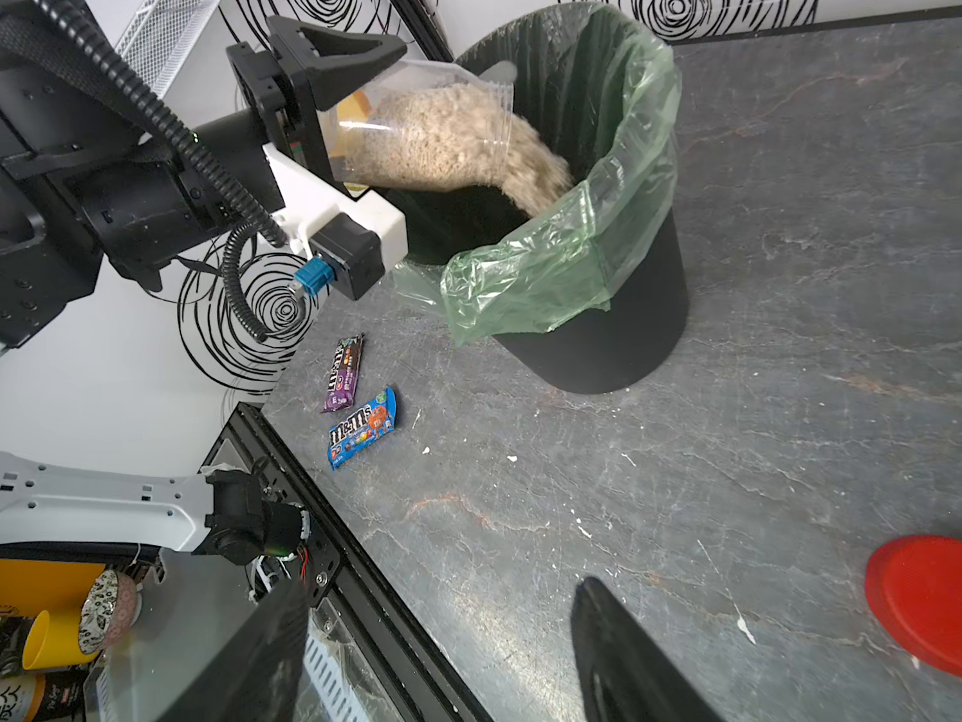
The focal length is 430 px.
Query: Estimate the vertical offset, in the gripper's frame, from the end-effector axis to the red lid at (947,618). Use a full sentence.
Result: For the arm to point straight at the red lid at (947,618), its up/down shift in the gripper's frame is 14.6 centimeters down.
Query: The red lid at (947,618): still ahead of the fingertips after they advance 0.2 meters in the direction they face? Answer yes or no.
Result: No
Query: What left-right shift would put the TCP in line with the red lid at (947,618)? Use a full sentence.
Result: With respect to the gripper tips, the lateral displacement of the red lid at (947,618) is 28.5 centimeters to the right.
